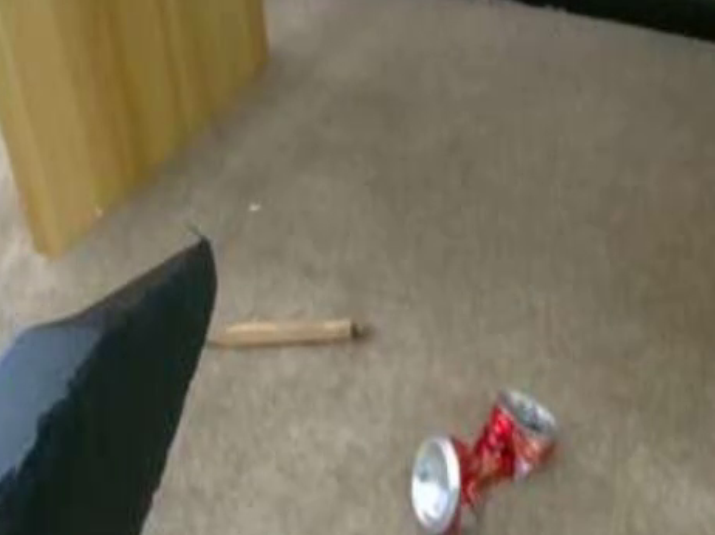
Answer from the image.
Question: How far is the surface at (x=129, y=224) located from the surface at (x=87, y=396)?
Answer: about 76.8 centimeters

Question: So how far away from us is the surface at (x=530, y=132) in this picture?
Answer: about 89.2 centimeters

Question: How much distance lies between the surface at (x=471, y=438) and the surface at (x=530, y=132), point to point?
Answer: about 38.9 centimeters

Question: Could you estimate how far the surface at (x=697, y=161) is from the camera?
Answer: about 82.2 centimeters

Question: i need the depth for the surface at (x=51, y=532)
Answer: about 8.5 centimeters

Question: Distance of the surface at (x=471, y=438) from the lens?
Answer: about 59.8 centimeters

